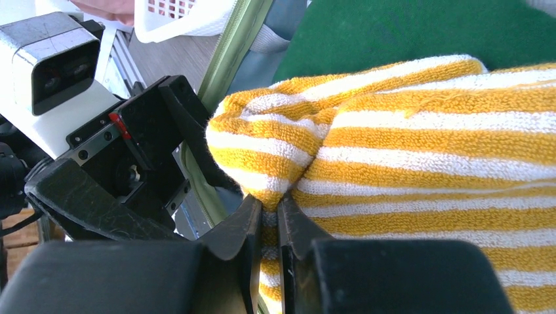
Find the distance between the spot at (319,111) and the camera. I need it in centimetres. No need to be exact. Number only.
15
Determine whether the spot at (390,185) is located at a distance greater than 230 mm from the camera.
No
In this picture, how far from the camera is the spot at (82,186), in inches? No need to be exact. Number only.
6
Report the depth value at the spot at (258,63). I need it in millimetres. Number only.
247
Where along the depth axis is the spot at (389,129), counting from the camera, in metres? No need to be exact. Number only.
0.13
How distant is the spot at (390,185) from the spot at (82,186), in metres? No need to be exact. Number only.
0.15
